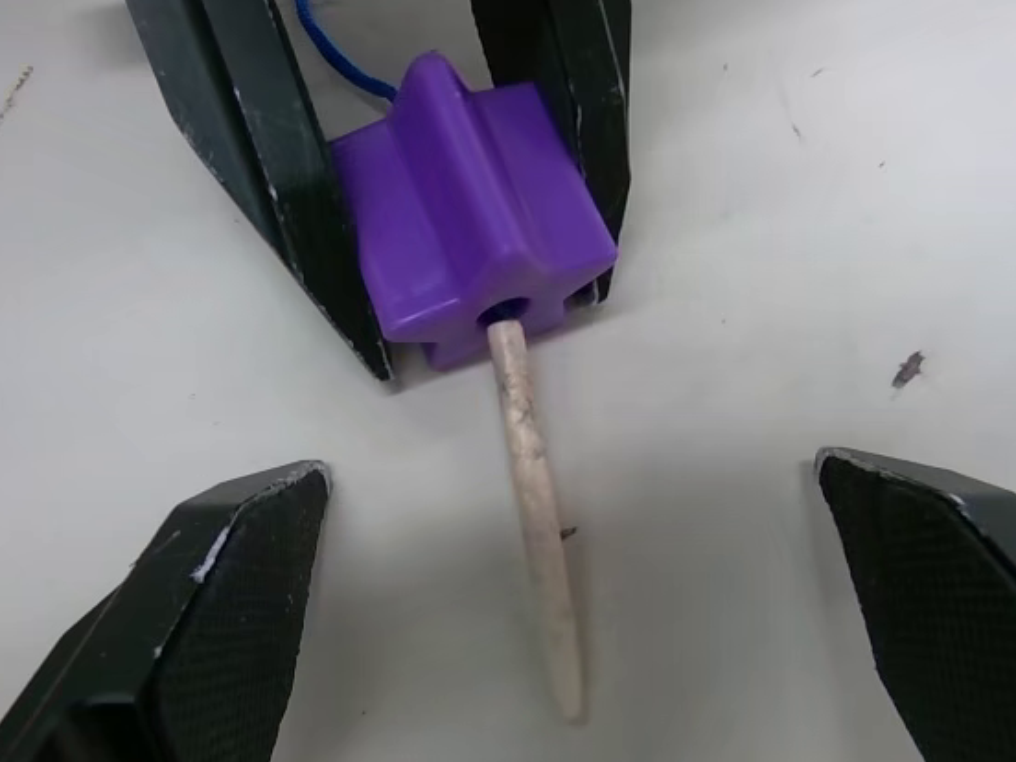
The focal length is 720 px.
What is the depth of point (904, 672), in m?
0.08
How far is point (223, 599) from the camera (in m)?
0.07
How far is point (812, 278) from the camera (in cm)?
11.7
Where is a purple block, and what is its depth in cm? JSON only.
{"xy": [473, 210], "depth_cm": 8.6}
